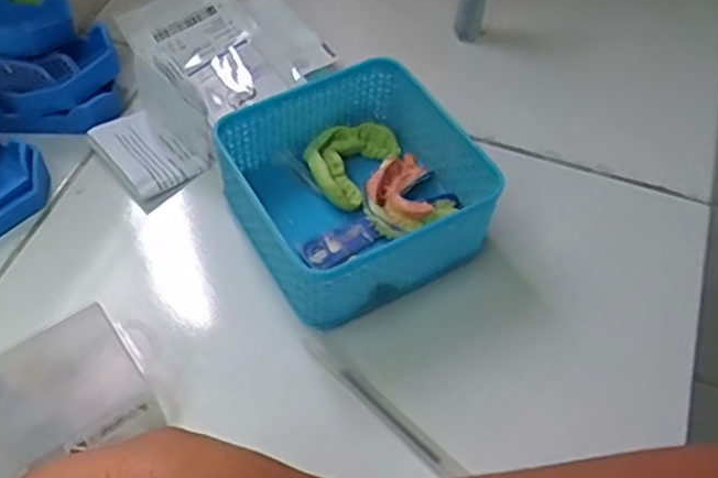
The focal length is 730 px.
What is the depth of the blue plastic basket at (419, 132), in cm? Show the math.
Endpoints: (248, 240), (465, 131)
True span: about 14.8 cm
Span in the image = sqrt((465 - 248)^2 + (240 - 131)^2) = 243 px
Distance from the camera = focal length * true span / span in the image = 730 * 14.8 / 243 = 44.5 cm
